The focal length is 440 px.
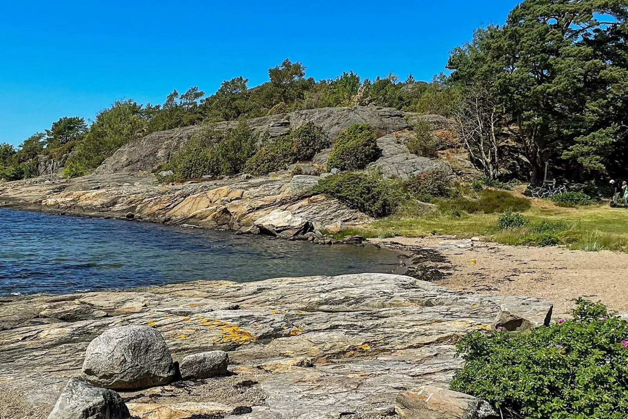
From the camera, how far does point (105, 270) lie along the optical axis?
18.8 m

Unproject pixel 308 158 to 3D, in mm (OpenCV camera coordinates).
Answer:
(-700, -6254, 53906)

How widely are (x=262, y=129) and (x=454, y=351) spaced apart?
5714 centimetres

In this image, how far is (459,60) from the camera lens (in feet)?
151

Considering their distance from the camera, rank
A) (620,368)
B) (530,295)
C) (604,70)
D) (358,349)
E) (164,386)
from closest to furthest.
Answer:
(620,368) < (164,386) < (358,349) < (530,295) < (604,70)

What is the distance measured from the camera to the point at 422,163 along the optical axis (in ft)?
142

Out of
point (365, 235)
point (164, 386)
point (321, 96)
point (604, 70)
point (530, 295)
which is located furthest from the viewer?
point (321, 96)

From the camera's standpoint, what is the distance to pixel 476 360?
5.35 m

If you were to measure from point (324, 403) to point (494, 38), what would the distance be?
1694 inches

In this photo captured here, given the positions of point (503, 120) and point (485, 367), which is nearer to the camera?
point (485, 367)

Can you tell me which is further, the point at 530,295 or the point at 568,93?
the point at 568,93

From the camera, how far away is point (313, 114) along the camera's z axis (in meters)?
61.6

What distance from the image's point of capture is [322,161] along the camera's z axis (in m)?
51.1

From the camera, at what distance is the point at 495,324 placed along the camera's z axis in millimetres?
8102

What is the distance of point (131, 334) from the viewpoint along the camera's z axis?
20.6 feet

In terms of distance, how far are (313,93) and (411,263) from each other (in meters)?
56.8

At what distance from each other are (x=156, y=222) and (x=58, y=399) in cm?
3597

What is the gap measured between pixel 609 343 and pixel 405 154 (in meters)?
43.3

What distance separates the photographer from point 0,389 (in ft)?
19.8

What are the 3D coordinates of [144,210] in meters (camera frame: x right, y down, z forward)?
(-16.48, 0.10, 42.44)

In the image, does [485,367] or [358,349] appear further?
[358,349]

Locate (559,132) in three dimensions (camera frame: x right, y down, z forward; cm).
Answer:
(2199, -692, 3912)

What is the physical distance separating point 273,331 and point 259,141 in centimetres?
5200
